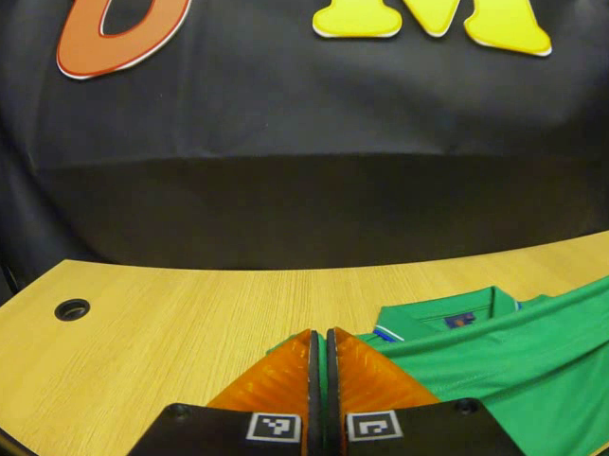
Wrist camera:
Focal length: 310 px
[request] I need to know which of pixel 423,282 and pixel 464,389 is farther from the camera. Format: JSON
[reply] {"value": "pixel 423,282"}
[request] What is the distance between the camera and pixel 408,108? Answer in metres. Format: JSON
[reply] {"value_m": 0.317}
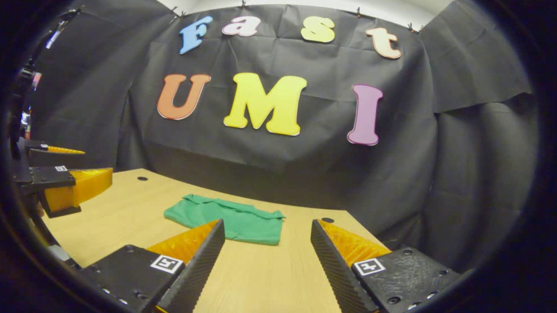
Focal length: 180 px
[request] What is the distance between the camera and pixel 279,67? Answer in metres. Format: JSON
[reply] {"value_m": 0.778}
